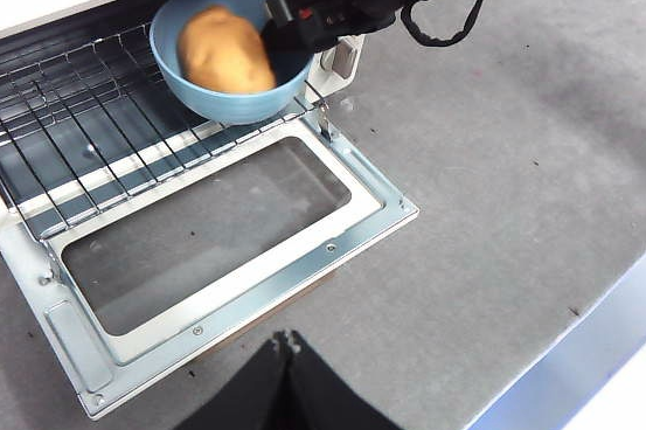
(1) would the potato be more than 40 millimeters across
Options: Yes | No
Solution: Yes
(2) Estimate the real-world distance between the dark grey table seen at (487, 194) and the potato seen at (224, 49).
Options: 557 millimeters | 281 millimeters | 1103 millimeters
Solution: 281 millimeters
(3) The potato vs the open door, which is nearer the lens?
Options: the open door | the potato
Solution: the potato
